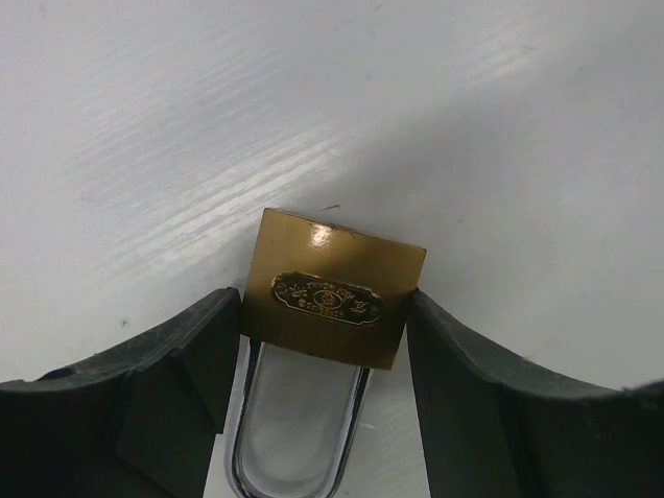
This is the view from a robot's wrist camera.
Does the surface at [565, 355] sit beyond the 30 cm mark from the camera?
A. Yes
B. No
B.
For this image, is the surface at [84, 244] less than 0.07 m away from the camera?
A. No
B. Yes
A.
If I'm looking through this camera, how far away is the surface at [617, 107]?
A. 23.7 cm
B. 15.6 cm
B.
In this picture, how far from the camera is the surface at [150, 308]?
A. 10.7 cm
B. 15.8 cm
B.
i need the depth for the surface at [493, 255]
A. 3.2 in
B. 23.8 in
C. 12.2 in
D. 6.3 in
D.
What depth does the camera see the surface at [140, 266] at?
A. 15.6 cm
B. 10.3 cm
A.
